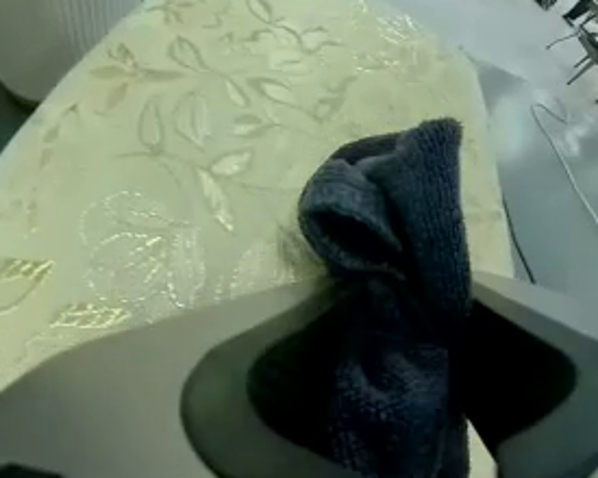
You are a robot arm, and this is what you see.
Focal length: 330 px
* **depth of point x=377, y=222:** 7.9 centimetres.
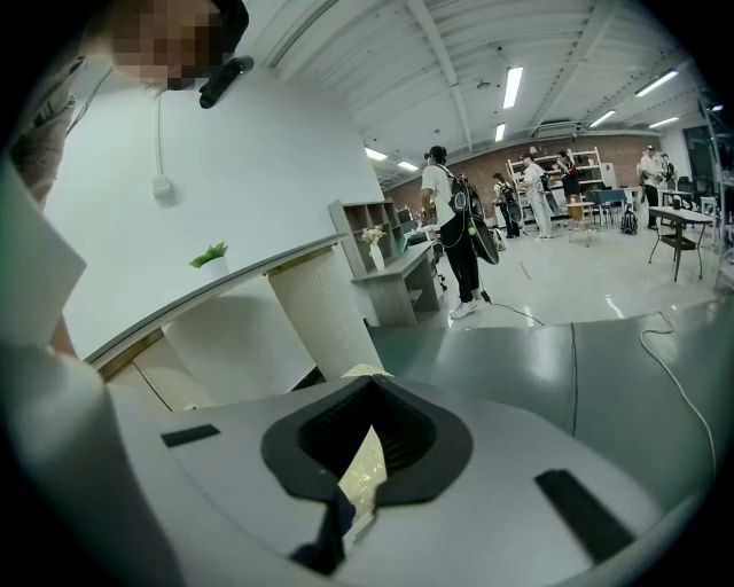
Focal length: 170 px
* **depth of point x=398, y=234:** 185.0 centimetres.
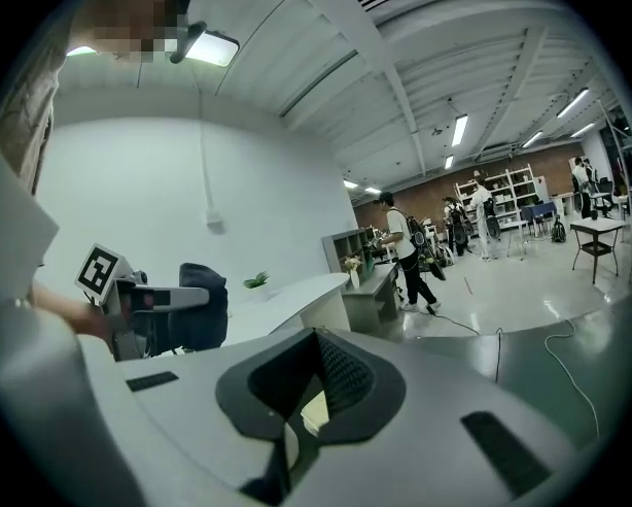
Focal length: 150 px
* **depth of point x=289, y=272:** 127.4 centimetres.
